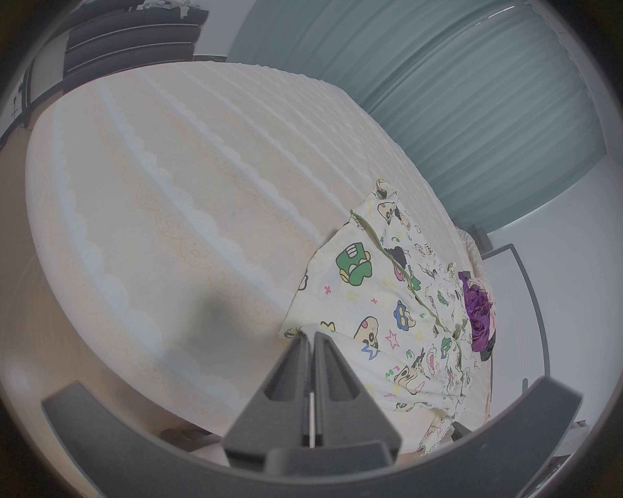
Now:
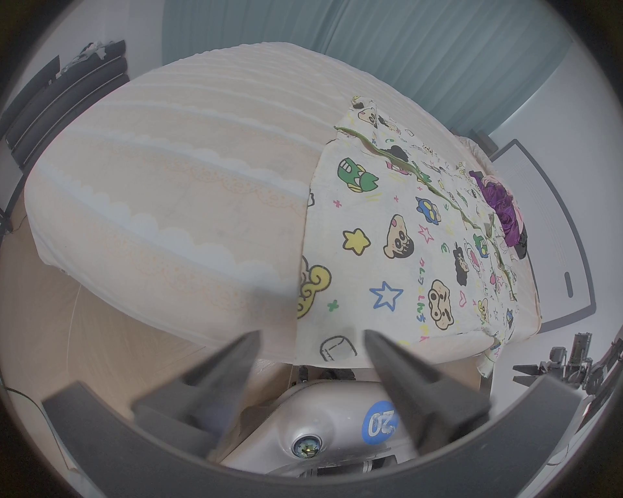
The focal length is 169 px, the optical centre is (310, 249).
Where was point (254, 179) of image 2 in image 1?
[244, 279]
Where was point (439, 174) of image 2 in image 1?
[431, 278]
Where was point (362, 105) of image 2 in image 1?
[385, 194]
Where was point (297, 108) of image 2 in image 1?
[321, 181]
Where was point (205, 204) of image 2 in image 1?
[184, 297]
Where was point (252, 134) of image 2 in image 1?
[263, 208]
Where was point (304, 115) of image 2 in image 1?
[325, 194]
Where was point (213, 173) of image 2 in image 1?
[203, 255]
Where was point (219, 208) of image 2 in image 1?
[197, 308]
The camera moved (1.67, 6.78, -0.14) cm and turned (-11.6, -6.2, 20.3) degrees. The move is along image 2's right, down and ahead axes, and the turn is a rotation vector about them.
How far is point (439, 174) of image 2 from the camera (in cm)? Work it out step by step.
In image 1: (431, 278)
Lens distortion: too large to triangulate
Estimated depth ≈ 27.6 cm
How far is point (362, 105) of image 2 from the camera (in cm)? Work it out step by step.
In image 1: (385, 194)
Lens distortion: too large to triangulate
Estimated depth ≈ 27.3 cm
